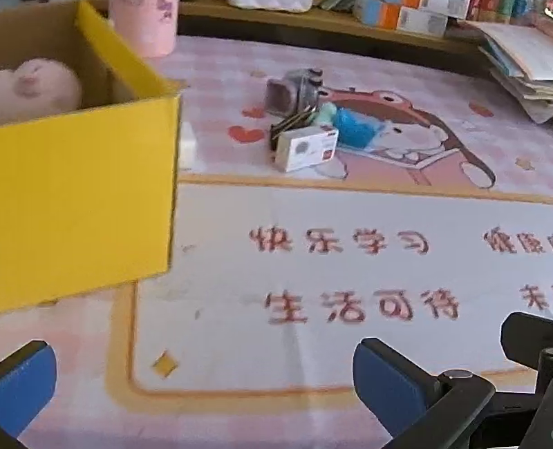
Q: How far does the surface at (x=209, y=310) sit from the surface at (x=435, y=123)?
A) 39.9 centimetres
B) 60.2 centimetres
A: A
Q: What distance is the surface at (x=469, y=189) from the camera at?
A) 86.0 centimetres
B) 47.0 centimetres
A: B
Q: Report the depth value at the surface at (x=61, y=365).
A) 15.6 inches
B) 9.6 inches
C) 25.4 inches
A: B
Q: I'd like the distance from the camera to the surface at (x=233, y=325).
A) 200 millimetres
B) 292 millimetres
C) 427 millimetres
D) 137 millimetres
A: B
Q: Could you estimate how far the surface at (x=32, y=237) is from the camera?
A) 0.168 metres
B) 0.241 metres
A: B
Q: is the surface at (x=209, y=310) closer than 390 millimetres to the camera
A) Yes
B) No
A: A
